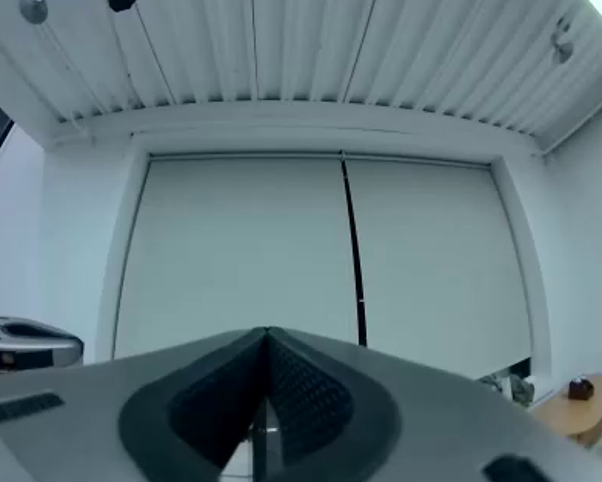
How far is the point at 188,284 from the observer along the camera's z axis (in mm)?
1515

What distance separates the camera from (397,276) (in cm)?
173.6

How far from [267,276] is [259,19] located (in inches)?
67.73

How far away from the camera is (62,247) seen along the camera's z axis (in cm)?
123.0

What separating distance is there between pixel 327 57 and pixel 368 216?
1.24 meters

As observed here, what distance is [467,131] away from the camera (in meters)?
1.98

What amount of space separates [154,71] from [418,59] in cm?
200.1

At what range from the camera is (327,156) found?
6.393 ft

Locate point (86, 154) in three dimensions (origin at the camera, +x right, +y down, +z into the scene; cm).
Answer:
(-190.7, -74.1, 147.1)

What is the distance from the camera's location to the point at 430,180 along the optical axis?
2.05 meters

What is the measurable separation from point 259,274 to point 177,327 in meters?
0.68

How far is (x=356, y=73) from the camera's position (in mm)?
1512

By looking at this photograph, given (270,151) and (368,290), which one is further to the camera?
(270,151)

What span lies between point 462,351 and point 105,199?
119.34 inches

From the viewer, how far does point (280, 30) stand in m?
1.15

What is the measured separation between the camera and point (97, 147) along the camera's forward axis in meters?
1.51

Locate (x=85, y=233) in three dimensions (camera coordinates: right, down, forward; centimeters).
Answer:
(-158.4, -1.7, 129.4)

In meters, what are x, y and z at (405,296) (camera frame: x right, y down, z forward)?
(0.784, 0.420, 1.698)

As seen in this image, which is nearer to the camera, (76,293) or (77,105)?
(76,293)

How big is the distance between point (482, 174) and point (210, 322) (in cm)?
297.2

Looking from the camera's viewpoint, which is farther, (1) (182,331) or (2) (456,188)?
(2) (456,188)
